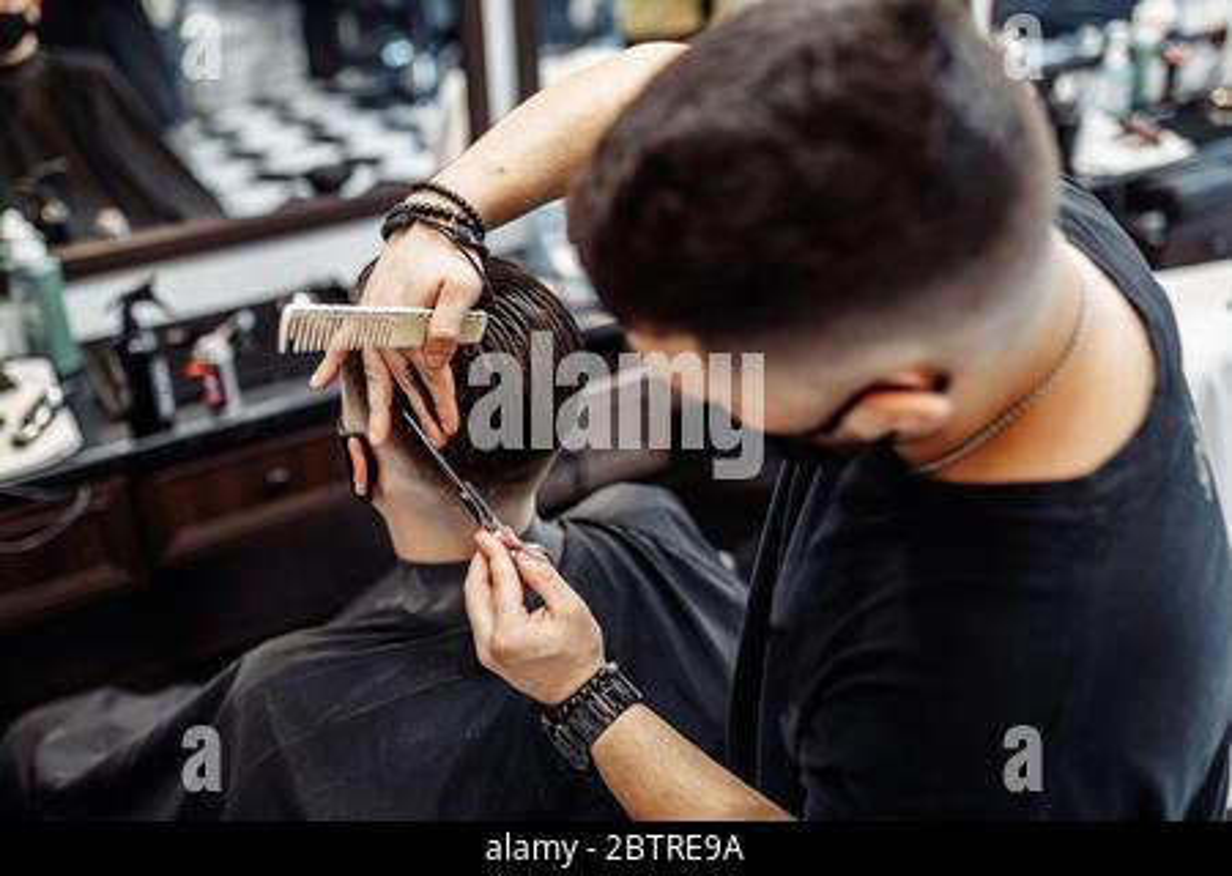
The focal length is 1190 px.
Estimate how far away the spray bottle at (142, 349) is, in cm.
218.4
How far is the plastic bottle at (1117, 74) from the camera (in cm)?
323.0
